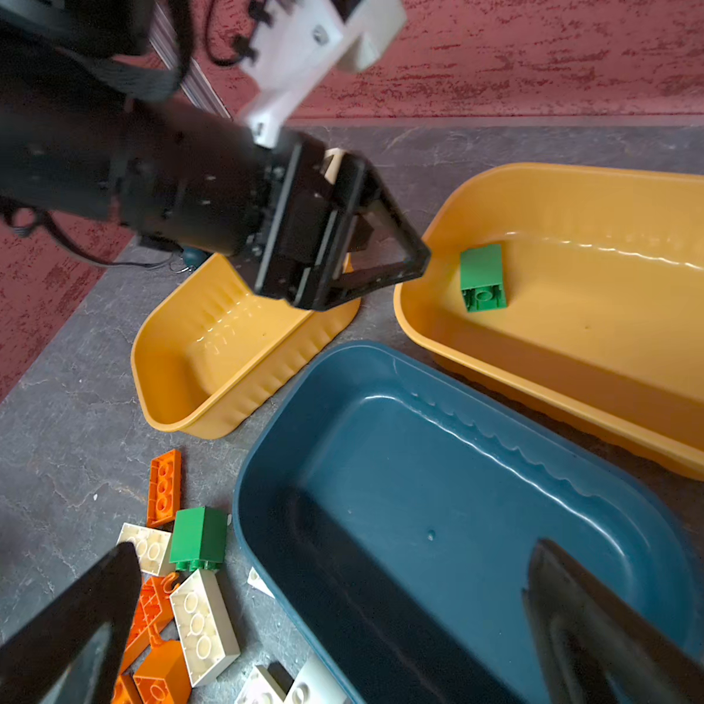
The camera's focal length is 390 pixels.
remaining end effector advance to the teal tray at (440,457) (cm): 17
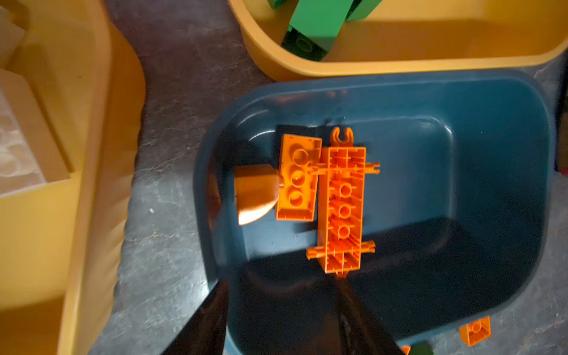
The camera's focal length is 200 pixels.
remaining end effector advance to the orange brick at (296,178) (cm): 8
